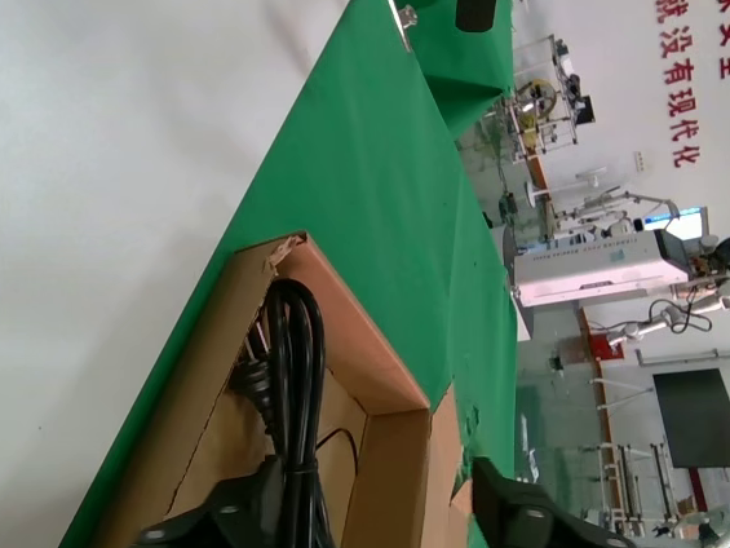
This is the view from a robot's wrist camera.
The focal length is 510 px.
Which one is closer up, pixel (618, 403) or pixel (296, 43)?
pixel (296, 43)
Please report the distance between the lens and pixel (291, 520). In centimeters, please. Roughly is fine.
24 cm
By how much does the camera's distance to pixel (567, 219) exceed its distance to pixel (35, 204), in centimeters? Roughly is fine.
586 cm
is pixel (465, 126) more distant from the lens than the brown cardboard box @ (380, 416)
yes
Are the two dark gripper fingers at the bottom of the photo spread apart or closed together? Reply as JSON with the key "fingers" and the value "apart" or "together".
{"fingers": "apart"}
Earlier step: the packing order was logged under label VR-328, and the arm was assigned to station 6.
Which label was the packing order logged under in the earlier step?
The packing order was logged under label VR-328.
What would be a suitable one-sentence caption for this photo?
An open cardboard box with a bundled black cable inside sits on a green surface in a lab-like room.
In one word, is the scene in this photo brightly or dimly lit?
Brightly
